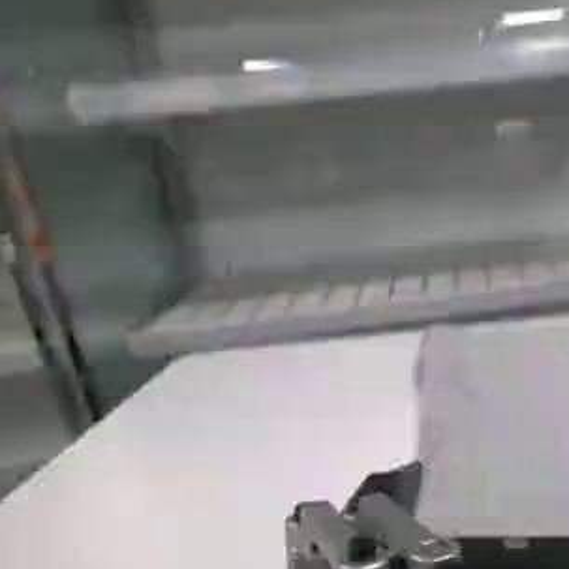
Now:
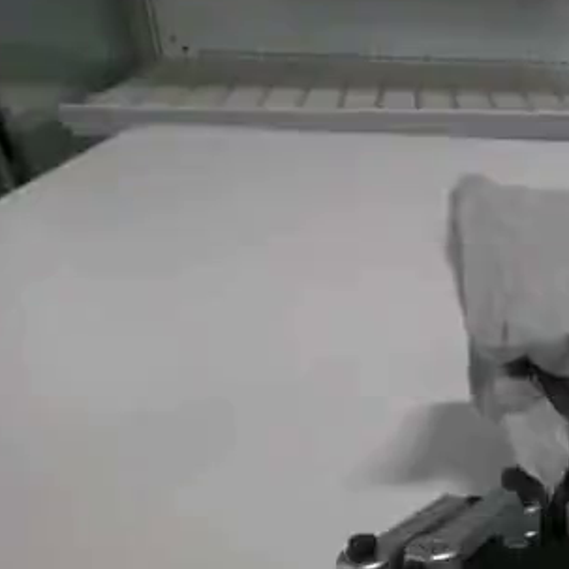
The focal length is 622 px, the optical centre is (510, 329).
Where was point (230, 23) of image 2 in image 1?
[264, 240]
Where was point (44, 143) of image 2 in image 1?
[111, 367]
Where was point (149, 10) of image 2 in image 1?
[198, 240]
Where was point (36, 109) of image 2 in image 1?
[107, 341]
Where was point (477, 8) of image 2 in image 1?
[472, 196]
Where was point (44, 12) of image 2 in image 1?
[115, 261]
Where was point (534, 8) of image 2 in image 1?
[521, 189]
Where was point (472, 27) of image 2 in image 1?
[469, 212]
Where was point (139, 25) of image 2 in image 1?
[190, 253]
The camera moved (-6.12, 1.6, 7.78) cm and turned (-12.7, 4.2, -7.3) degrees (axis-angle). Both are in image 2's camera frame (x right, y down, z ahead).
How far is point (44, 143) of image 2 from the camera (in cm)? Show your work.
Same point in image 1: (111, 367)
Lens distortion: too large to triangulate
Depth by eye ≈ 81.3 cm
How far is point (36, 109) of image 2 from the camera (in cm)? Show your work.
Same point in image 1: (107, 341)
Lens distortion: too large to triangulate
Depth by eye ≈ 80.5 cm
